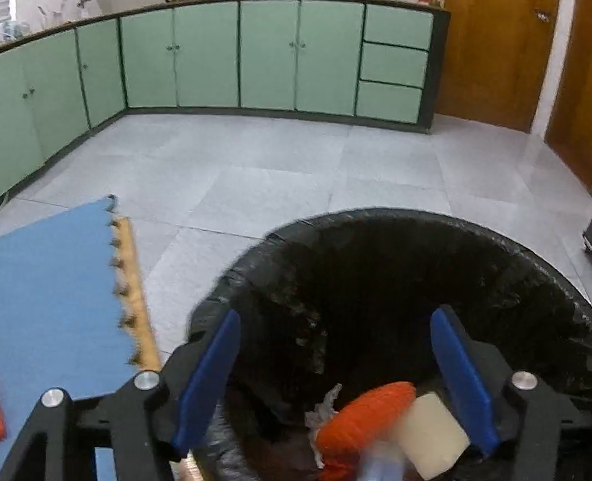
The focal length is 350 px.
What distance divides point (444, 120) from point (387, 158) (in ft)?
3.03

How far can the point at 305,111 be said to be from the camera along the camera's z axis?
2.03 metres

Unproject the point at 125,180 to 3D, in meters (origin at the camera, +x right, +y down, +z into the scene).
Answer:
(-0.808, -0.267, 1.487)

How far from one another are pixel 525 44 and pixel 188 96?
2.47 metres

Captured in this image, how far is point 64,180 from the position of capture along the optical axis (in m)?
1.51

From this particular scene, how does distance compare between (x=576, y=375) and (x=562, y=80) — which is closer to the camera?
(x=576, y=375)

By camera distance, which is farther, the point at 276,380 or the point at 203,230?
the point at 203,230

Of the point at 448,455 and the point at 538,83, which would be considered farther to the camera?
the point at 538,83

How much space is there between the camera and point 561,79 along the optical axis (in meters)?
1.82

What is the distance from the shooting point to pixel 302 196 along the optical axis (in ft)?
4.50

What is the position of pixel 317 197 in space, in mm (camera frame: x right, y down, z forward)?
(81, -169, 1363)

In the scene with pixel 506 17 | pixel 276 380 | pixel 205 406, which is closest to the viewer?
pixel 205 406

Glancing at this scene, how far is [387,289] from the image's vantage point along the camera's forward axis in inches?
14.41

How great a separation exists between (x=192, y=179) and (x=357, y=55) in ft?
3.73

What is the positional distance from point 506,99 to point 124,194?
263.1 centimetres

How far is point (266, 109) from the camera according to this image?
6.834ft

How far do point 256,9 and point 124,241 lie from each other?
74.18 inches

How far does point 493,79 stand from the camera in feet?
6.93

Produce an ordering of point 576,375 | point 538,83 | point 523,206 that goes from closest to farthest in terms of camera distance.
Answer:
point 576,375 < point 523,206 < point 538,83

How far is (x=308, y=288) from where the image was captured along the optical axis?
0.33m

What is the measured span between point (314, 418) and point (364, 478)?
0.294 ft

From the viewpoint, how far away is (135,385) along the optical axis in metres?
0.08

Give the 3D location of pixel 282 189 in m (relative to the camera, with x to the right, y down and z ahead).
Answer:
(-0.054, -0.203, 1.403)
